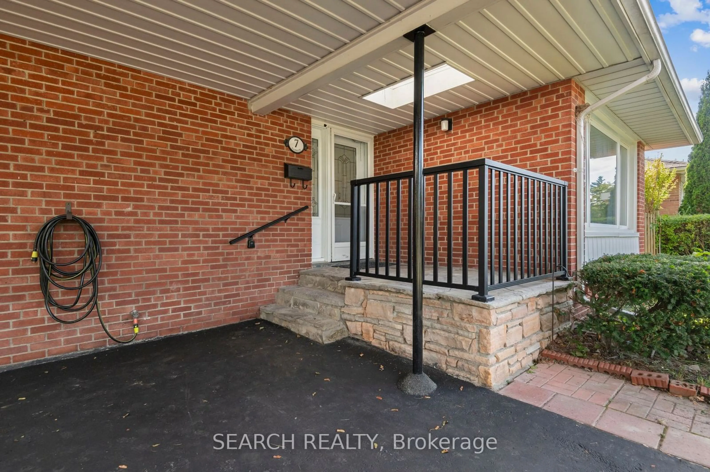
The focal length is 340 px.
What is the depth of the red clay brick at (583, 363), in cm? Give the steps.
Edges: (567, 360), (598, 366)
Real size ≈ 23.2 cm
Apparent size = √((598 − 567)² + (366 − 360)²) = 32 px
Depth = focal length × real size ÷ apparent size = 340 × 23.2 ÷ 32 = 246.5 cm
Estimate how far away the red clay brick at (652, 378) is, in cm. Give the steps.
Edges: (630, 375), (668, 382)
Real size ≈ 25.8 cm
Apparent size = √((668 − 630)² + (382 − 375)²) = 39 px
Depth = focal length × real size ÷ apparent size = 340 × 25.8 ÷ 39 = 224.9 cm
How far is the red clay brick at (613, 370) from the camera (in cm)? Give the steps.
Edges: (598, 365), (630, 374)
Real size ≈ 24.3 cm
Apparent size = √((630 − 598)² + (374 − 365)²) = 33 px
Depth = focal length × real size ÷ apparent size = 340 × 24.3 ÷ 33 = 250.4 cm
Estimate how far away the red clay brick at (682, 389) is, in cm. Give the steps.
Edges: (668, 387), (697, 391)
Real size ≈ 18.3 cm
Apparent size = √((697 − 668)² + (391 − 387)²) = 29 px
Depth = focal length × real size ÷ apparent size = 340 × 18.3 ÷ 29 = 214.6 cm
